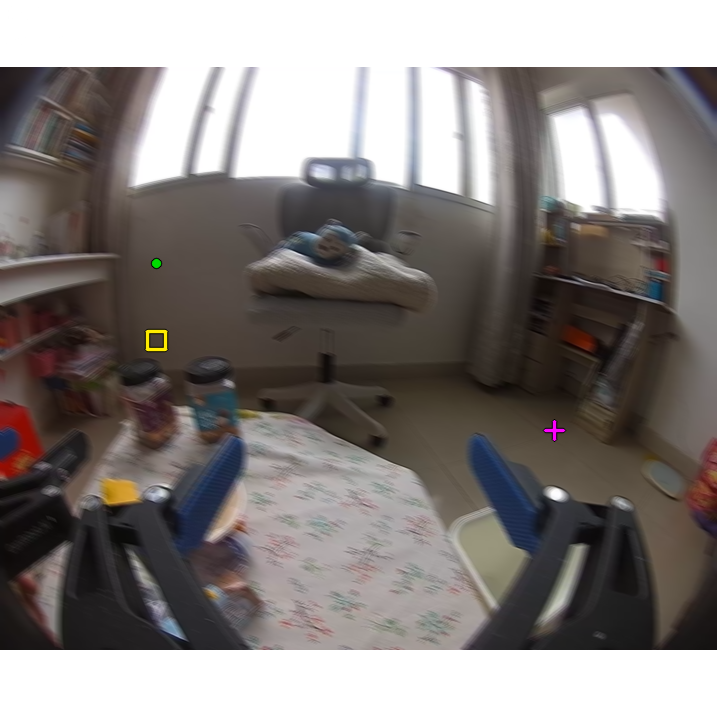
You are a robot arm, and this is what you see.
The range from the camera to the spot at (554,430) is 1.056 m.
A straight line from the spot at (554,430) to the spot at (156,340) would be 2.073 m long.
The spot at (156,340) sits 1.182 m from the camera.
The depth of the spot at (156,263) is 1.061 m.
